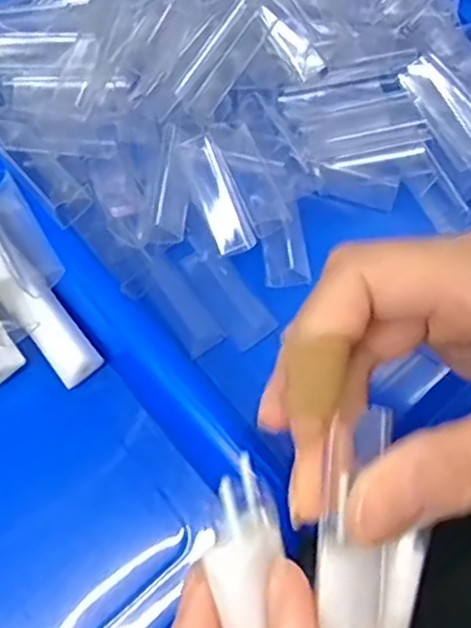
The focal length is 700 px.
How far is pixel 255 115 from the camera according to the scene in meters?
0.328

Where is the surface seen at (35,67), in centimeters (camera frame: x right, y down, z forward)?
(-8.9, -11.0, 30.8)

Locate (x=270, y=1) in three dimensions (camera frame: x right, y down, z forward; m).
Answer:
(0.016, -0.148, 0.316)

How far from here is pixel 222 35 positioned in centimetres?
31.7

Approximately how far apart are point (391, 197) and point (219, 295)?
3.75 inches

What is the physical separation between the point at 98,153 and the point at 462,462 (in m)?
0.222

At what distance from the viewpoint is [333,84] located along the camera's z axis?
12.68 inches

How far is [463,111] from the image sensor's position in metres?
0.321

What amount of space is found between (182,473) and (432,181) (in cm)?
17.1

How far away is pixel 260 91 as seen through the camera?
0.325 metres

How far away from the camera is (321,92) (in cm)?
32.3

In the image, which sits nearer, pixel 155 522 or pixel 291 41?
pixel 155 522

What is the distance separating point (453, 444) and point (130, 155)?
207mm

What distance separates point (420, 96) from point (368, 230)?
0.224 feet

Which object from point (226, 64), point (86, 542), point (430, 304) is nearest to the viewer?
point (430, 304)

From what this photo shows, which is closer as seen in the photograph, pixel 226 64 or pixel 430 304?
pixel 430 304

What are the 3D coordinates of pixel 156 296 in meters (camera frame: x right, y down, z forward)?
(-0.034, -0.008, 0.306)

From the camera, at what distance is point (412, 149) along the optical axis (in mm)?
315

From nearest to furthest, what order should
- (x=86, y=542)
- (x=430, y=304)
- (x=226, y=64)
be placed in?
(x=430, y=304) < (x=86, y=542) < (x=226, y=64)

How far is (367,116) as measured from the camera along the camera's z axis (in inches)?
12.62

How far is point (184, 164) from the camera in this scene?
31.5 centimetres

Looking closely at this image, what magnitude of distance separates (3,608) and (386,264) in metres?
0.191
